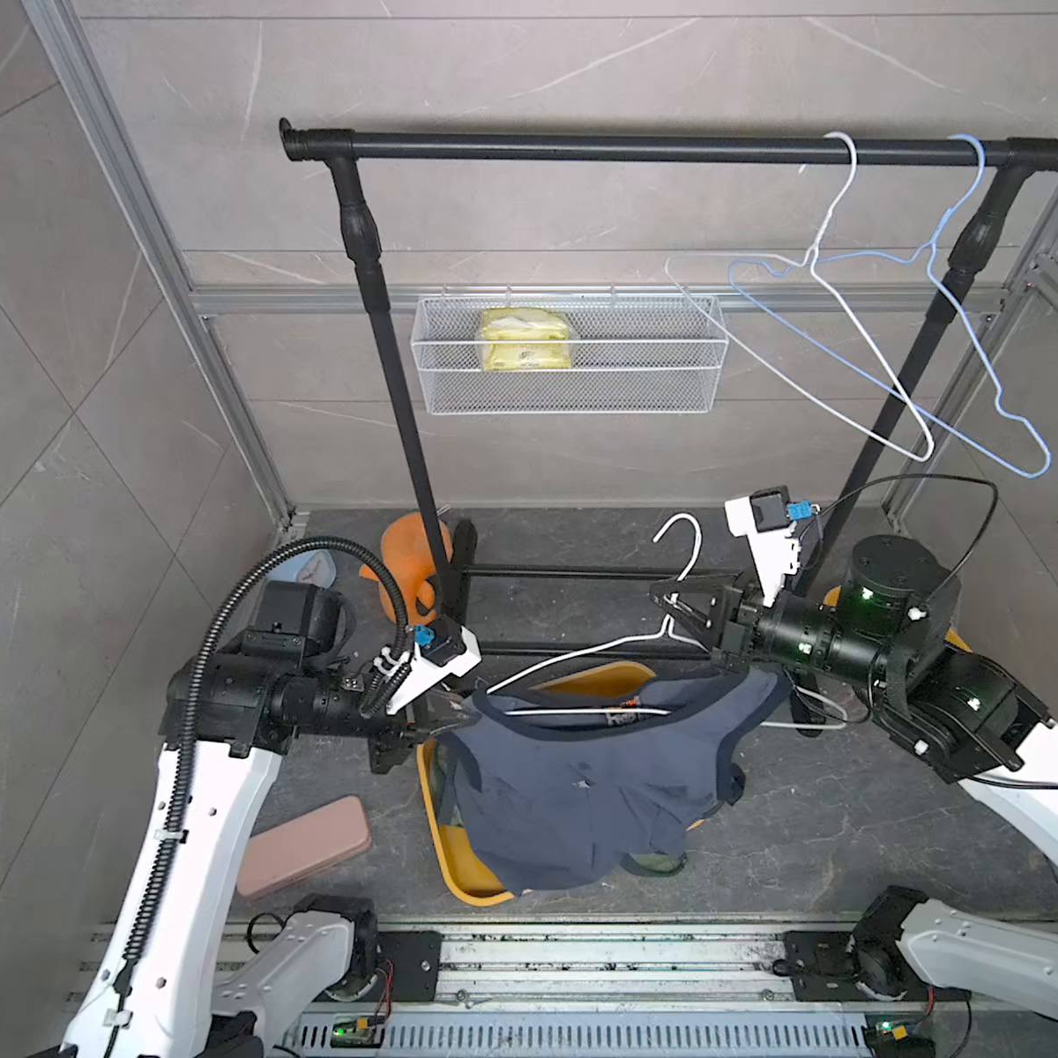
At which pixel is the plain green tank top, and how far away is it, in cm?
(658, 861), 76.5 cm
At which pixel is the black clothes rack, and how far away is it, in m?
(974, 244), 0.577 m
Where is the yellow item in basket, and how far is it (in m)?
(514, 339), 0.887 m
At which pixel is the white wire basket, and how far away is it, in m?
(508, 353), 0.879 m
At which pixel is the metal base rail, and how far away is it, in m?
(501, 994), 0.746 m
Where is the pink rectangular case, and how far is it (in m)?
(273, 855), 0.839 m
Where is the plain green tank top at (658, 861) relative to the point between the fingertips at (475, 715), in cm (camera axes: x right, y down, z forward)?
20.1, 20.5, 12.9
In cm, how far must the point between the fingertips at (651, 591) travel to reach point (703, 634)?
6.1
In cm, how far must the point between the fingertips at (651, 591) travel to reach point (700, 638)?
6.3
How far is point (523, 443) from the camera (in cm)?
116.2
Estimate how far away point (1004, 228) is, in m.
0.573
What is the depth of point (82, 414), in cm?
75.2
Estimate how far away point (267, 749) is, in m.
0.443
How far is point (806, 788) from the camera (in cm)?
89.5
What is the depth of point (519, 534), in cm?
120.2
